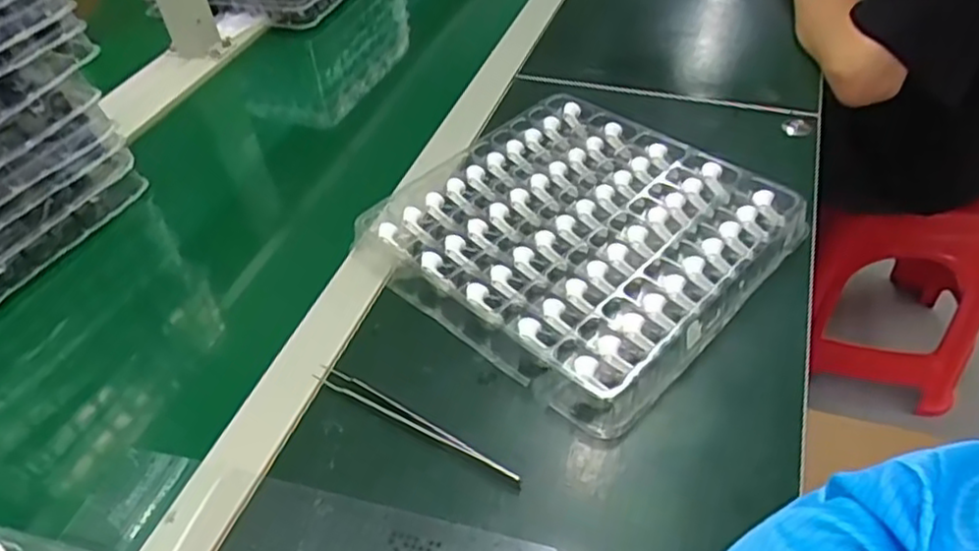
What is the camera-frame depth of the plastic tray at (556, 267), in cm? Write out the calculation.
Opposite edges: (357, 243), (808, 226)
Physical span parallel to the image plane ≈ 34.4 cm
Span in the image = √((808 − 357)² + (243 − 226)²) = 451 px
Focal length ≈ 690 px
Depth = focal length × physical span / span in the image = 690 × 34.4 / 451 = 52.6 cm
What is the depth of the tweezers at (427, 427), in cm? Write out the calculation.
Opposite edges: (315, 376), (522, 481)
Physical span parallel to the image plane ≈ 14.4 cm
Span in the image = √((522 − 315)² + (481 − 376)²) = 232 px
Depth = focal length × physical span / span in the image = 690 × 14.4 / 232 = 42.8 cm
